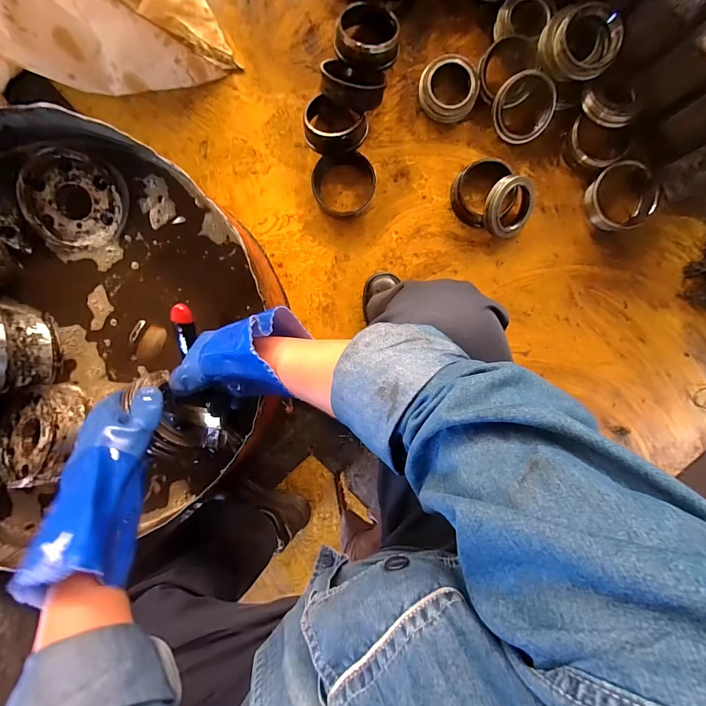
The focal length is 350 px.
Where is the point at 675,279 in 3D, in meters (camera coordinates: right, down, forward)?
(0.637, -0.144, 0.690)

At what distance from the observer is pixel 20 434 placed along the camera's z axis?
450mm

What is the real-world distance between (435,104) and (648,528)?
76.9cm

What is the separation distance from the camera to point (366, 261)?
0.731 m

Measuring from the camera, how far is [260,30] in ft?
2.235

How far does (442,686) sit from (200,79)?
91.6cm

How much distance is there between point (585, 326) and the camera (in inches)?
28.41

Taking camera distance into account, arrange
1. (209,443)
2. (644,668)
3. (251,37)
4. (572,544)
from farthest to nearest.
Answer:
1. (251,37)
2. (209,443)
3. (572,544)
4. (644,668)

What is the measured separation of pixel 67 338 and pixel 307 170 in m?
0.520

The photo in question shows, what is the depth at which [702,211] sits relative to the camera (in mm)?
666

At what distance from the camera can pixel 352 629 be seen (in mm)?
195

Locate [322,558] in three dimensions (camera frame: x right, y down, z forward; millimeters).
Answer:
(-36, 243, 413)

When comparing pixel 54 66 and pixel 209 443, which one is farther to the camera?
pixel 54 66

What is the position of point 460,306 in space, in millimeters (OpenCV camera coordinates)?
(88, -39, 288)

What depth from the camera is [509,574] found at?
0.157m

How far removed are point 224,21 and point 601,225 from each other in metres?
0.833

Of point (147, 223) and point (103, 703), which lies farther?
point (147, 223)

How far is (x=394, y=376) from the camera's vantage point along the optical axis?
23.9 cm

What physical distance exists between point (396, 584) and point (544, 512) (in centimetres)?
9.9

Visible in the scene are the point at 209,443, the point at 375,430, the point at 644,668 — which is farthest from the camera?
the point at 209,443

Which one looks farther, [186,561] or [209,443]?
[186,561]

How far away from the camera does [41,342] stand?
45.2 cm

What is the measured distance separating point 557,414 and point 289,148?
2.407ft
